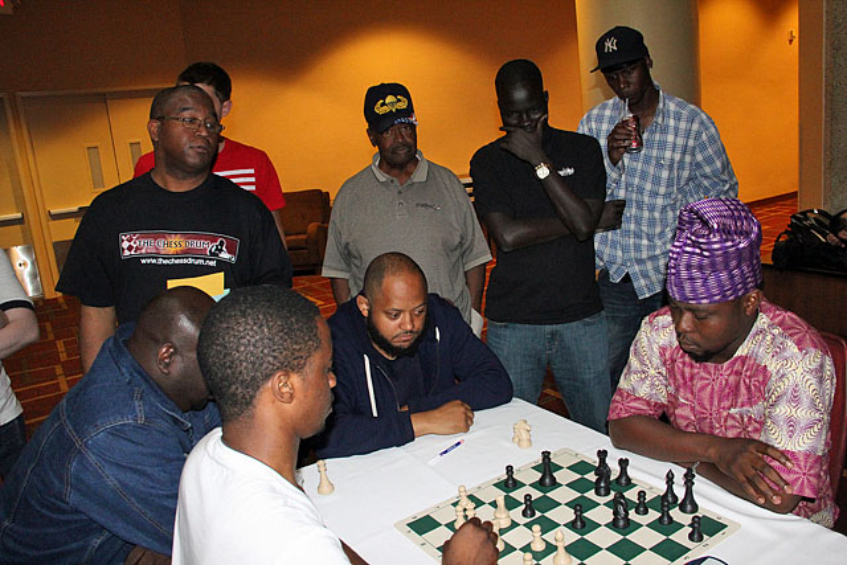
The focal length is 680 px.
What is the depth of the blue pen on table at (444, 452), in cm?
217.1
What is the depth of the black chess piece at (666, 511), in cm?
167.5
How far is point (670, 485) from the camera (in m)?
1.746
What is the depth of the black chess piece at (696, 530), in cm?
159.5
